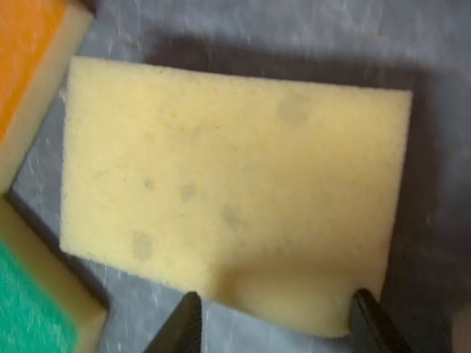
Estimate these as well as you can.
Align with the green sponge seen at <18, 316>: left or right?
left

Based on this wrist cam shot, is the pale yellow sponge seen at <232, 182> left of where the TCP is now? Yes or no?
yes

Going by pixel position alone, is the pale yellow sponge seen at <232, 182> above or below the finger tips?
above

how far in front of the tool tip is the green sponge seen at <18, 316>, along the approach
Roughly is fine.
about 4 centimeters

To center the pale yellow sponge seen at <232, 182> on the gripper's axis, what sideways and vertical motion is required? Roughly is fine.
1 centimeter to the left, 3 centimeters up

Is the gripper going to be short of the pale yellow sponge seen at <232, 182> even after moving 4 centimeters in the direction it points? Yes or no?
no

